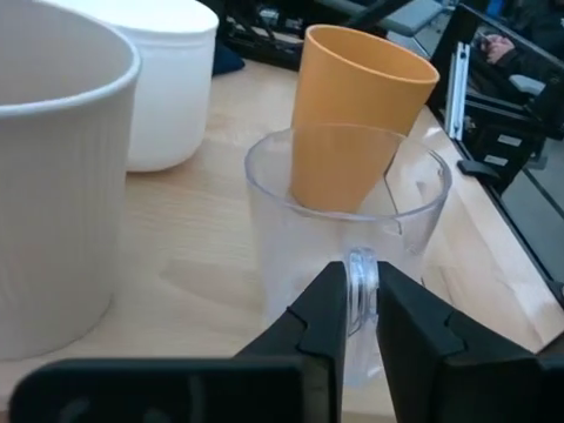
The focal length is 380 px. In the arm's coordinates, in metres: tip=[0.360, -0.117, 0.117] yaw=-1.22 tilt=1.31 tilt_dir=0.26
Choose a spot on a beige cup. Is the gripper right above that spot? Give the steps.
Beige cup: pixel (366, 82)
Spot straight below the gripper: (295, 409)
Error right in the image ≈ 0.001 m
Error up in the image ≈ 0.104 m
Image right, in the arm's axes = (cos(yaw), sin(yaw)) = (cos(-1.22), sin(-1.22)) = (0.344, -0.939)
Image up, in the arm's axes = (-sin(yaw), cos(yaw)) = (0.939, 0.344)
Move = error right * image right + error up * image up = 0.001 * (0.344, -0.939) + 0.104 * (0.939, 0.344) = (0.098, 0.035) m
New position = tip + move = (0.360, -0.117) + (0.098, 0.035) = (0.458, -0.082) m
Length of the move = sqrt(0.098^2 + 0.035^2) = 0.104 m
Lined up (within 0.02 m)? 0.104 >= 0.02, so no
